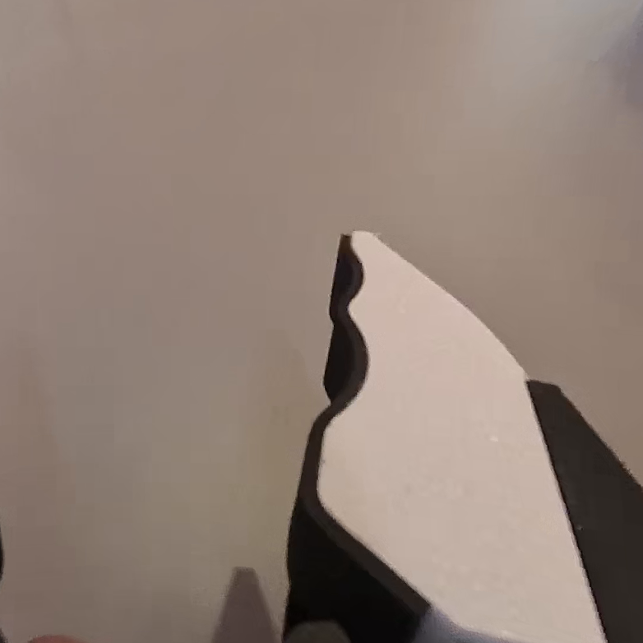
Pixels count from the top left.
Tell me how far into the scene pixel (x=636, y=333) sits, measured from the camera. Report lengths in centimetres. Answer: 28.1
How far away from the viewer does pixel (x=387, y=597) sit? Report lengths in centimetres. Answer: 7.0
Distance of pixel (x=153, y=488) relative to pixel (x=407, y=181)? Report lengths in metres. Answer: 0.182
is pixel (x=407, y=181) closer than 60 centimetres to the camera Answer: yep
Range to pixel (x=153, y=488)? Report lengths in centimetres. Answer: 19.3
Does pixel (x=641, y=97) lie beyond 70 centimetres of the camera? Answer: nope
